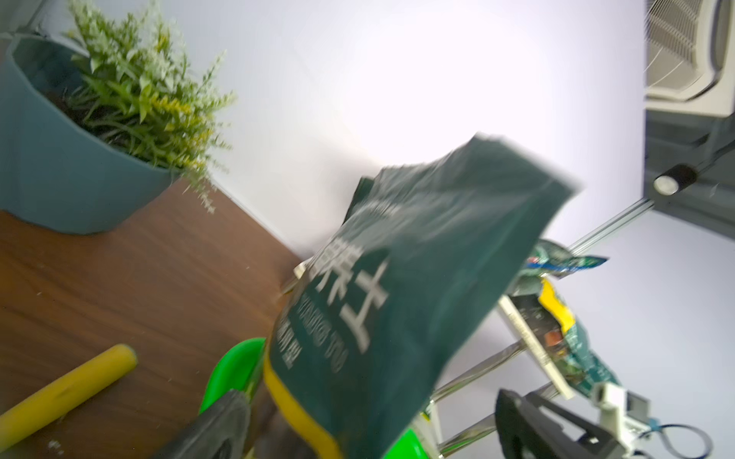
Is it a move to the right to line the TCP up with the potted plant near (111,126)? Yes or no?
Answer:
No.
Tell me how to nudge the arm so it's aiming right at the bag near (402,284). Round it.
Answer:
Right: 0.01 m and up: 0.03 m.
How much up or down, in tool terms, separates the jaws' aim from the teal plant pot near (72,185)? Round it.
Answer:
Up: 0.03 m.
